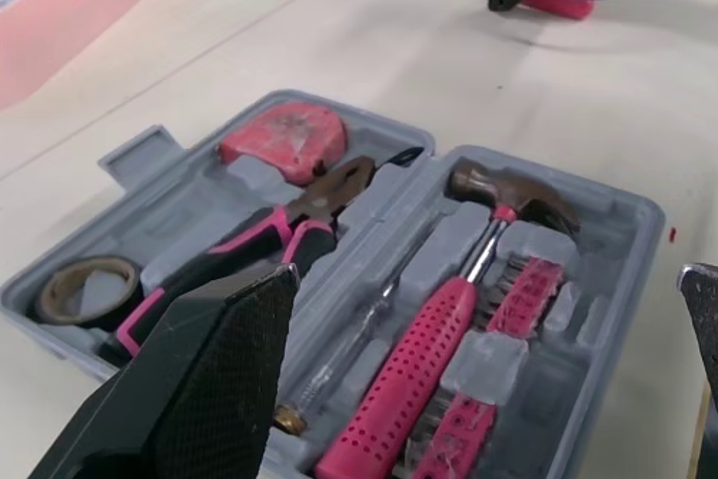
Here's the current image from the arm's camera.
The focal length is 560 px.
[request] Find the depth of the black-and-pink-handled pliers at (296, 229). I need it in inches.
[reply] 10.5
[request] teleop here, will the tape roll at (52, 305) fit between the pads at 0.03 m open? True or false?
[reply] false
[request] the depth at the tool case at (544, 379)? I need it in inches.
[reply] 8.9
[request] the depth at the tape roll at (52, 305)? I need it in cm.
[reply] 24.4
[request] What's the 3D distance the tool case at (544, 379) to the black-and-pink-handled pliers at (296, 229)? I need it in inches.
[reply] 5.2
